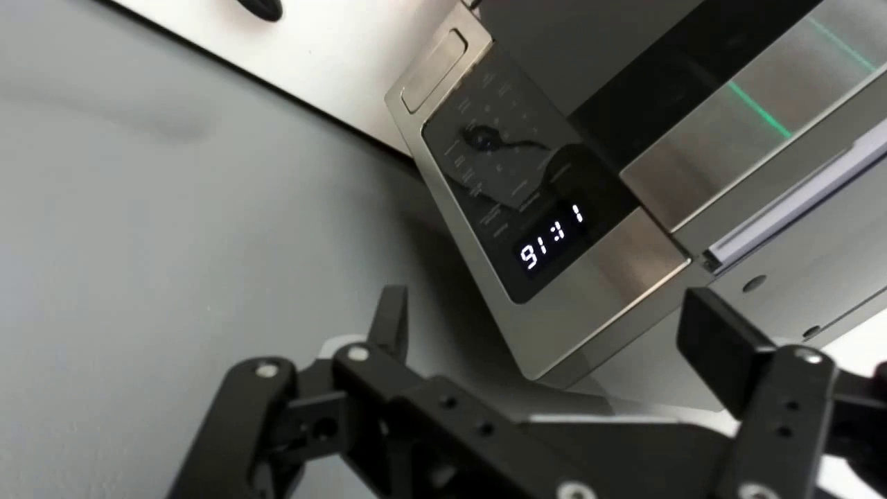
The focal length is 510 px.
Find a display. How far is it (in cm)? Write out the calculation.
Location: (558, 233)
Endpoints: (522, 267), (583, 211)
Apparent span = sqrt((583 - 522)**2 + (267 - 211)**2) = 83 px
True span ~ 4.5 cm
Distance = focal length * true span / apparent span = 510 * 4.5 / 83 = 27.7 cm
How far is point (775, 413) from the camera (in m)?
0.089
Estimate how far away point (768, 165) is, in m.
0.196
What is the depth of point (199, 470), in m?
0.081
